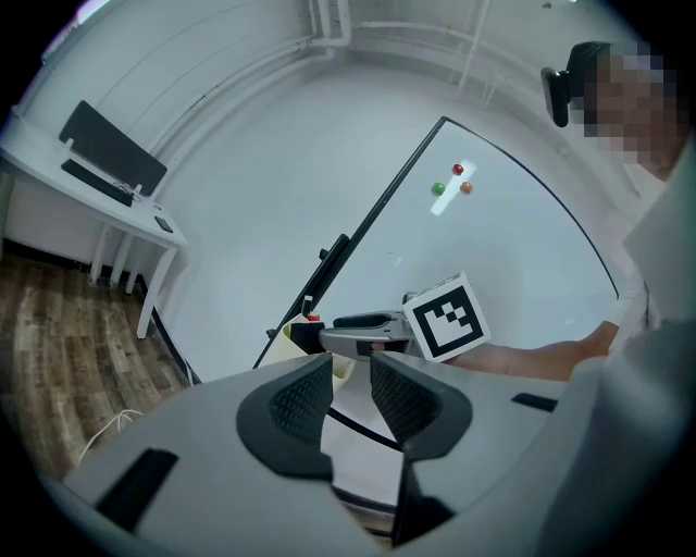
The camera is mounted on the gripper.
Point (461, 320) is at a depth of one hundred twenty-two millimetres.
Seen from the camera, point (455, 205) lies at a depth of three hundred thirty-five millimetres.
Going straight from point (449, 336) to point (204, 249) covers six hundred eight millimetres.
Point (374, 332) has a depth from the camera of one hundred seventy-six millimetres.
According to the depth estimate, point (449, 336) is one hundred twenty-five millimetres from the camera.
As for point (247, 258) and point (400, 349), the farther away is point (247, 258).
